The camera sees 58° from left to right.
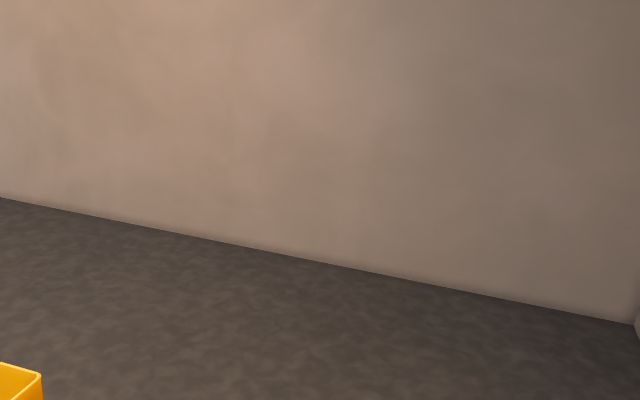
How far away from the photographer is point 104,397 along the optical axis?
4.419ft

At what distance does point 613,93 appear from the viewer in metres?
1.621

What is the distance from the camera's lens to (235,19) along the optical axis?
1865mm

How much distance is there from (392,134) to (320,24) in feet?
1.345

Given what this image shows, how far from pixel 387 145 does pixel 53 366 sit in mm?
1140

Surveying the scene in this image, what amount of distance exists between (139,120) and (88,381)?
3.319ft

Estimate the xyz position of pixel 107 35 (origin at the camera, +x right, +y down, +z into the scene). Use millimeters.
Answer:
(-742, -575, 2016)

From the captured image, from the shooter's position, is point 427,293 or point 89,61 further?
point 89,61

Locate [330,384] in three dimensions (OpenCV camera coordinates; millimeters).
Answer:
(26, 463, 1448)

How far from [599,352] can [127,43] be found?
1.805 metres

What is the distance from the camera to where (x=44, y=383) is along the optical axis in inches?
54.19

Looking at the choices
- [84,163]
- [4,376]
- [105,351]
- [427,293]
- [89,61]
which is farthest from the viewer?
[84,163]

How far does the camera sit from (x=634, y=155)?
5.438 feet

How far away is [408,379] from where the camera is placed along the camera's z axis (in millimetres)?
1489

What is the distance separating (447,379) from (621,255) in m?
0.708

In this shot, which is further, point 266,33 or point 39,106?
point 39,106

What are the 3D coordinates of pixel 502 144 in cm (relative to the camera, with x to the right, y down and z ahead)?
(55.4, -16.9, 175.3)

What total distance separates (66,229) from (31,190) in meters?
0.322

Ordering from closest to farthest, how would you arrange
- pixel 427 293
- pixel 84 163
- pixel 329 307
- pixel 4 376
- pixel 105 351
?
pixel 4 376
pixel 105 351
pixel 329 307
pixel 427 293
pixel 84 163

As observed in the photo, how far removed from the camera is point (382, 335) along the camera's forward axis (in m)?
1.666

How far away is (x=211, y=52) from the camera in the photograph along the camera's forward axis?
1.926 meters

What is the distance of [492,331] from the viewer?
1727mm

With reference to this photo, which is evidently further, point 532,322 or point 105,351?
point 532,322
